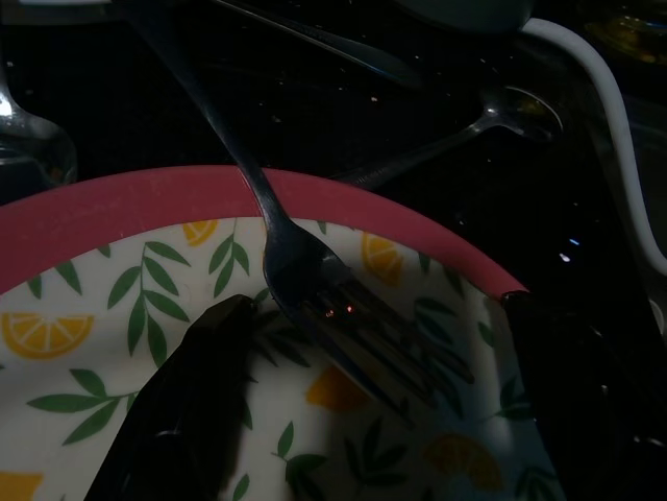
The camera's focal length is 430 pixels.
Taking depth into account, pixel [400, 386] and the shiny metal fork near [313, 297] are 3 cm apart.
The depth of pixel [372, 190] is 16 cm.
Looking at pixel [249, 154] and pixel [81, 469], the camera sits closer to pixel [81, 469].
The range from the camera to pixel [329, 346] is 11 cm.
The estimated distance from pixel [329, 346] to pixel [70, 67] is 13 cm.
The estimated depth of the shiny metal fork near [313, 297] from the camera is 11 cm.
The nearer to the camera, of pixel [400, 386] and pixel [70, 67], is pixel [400, 386].
